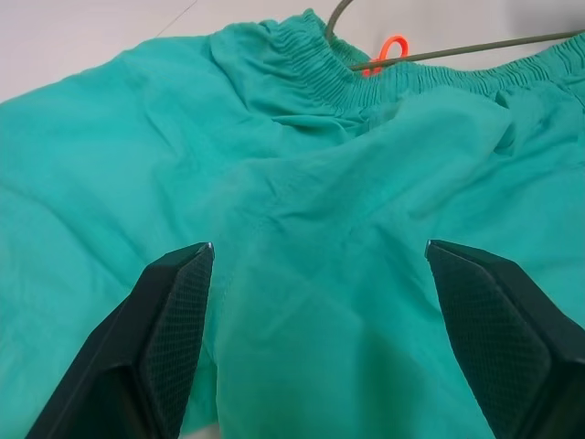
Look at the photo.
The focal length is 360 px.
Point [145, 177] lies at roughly 18.5 cm from the camera.
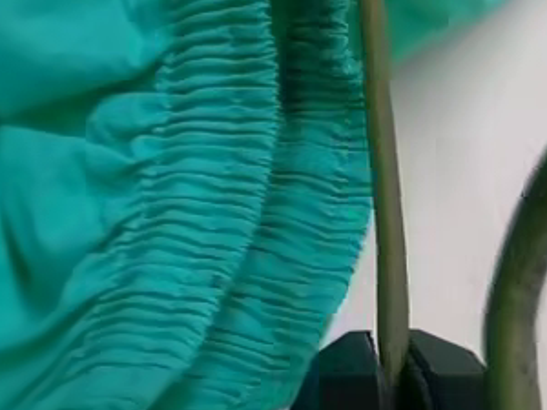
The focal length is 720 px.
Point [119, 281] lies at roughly 11.9 cm from the camera.
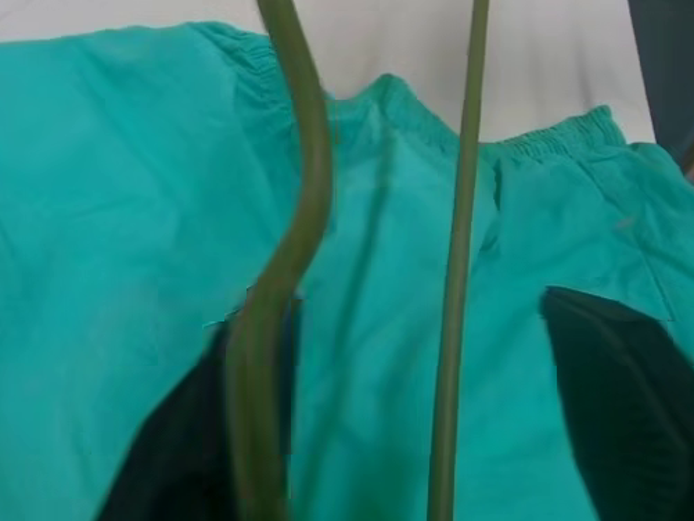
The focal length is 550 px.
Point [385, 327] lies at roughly 17.5 cm from the camera.
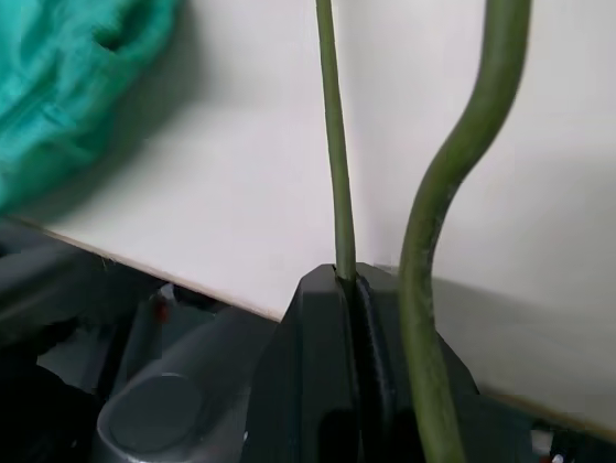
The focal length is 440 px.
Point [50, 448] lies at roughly 25.2 cm from the camera.
